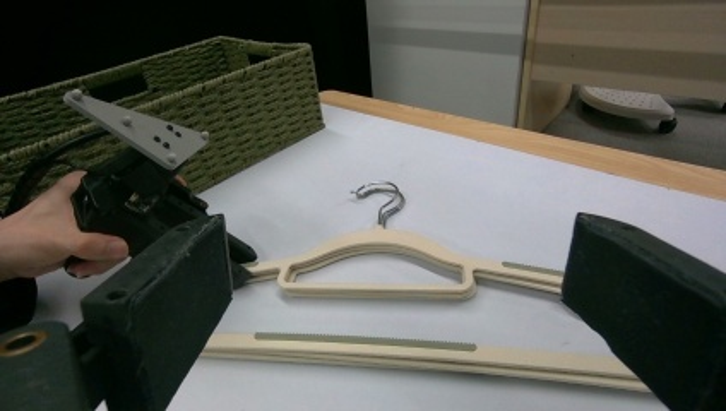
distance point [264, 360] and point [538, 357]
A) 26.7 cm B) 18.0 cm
B

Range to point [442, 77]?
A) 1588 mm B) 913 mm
A

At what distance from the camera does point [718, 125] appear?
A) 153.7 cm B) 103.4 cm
A

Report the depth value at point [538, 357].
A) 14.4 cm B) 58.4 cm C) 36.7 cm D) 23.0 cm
D

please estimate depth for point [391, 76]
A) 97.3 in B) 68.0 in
B

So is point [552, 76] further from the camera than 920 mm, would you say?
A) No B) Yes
B

